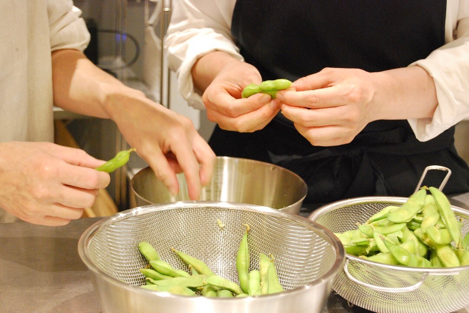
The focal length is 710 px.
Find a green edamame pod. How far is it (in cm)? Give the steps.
Location: (243, 261)
Edge pixels: (242, 291), (244, 224)
Apparent size = sqrt((244 - 242)^2 + (291 - 224)^2) = 67 px
Actual size ≈ 6.4 cm
Depth = focal length * actual size / apparent size = 710 * 6.4 / 67 = 67.8 cm
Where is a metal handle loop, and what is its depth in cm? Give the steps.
Location: (382, 288)
Edge pixels: (346, 275), (418, 287)
Apparent size = sqrt((418 - 346)^2 + (287 - 275)^2) = 73 px
Actual size ≈ 6.3 cm
Depth = focal length * actual size / apparent size = 710 * 6.3 / 73 = 61.3 cm
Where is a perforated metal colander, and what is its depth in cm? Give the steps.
Location: (216, 249)
Edge pixels: (78, 249), (343, 259)
Apparent size = sqrt((343 - 78)^2 + (259 - 249)^2) = 265 px
Actual size ≈ 24.8 cm
Depth = focal length * actual size / apparent size = 710 * 24.8 / 265 = 66.4 cm
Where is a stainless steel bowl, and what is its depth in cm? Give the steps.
Location: (230, 186)
Edge pixels: (130, 184), (306, 186)
Apparent size = sqrt((306 - 130)^2 + (186 - 184)^2) = 176 px
Actual size ≈ 21.6 cm
Depth = focal length * actual size / apparent size = 710 * 21.6 / 176 = 87.1 cm
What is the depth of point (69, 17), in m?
0.976
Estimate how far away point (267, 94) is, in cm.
80.9
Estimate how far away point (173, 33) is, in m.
1.057
